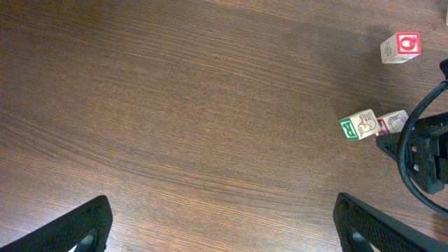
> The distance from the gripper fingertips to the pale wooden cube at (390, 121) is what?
288 mm
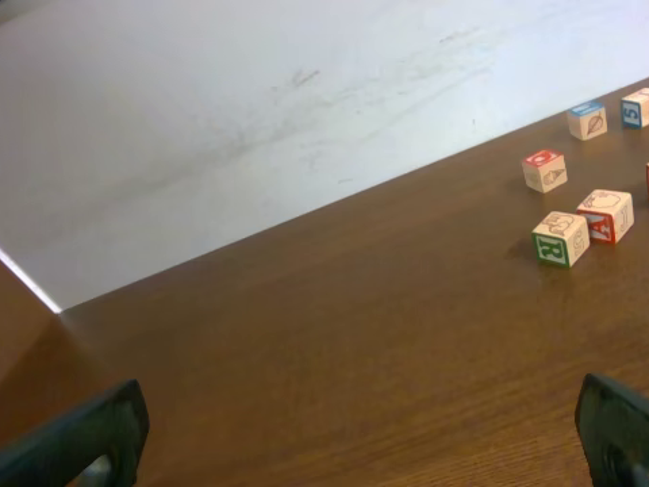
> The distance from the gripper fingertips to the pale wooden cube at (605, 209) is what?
315 mm
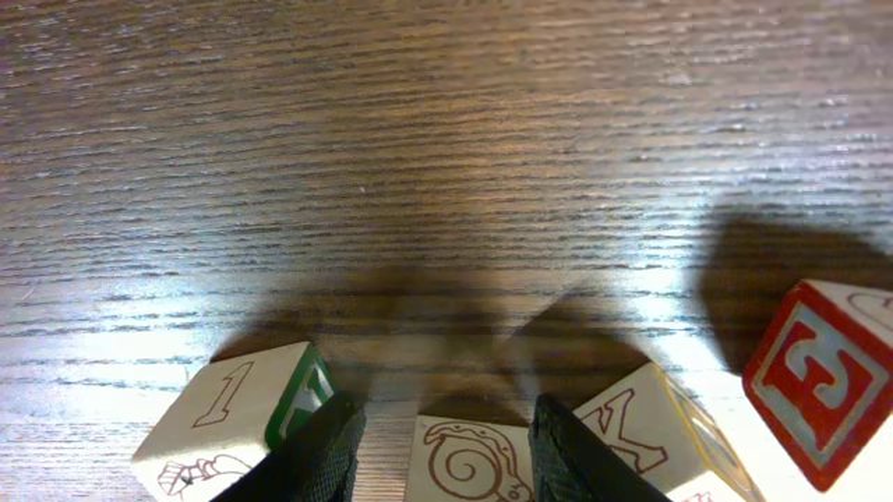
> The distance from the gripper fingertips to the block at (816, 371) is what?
73 mm
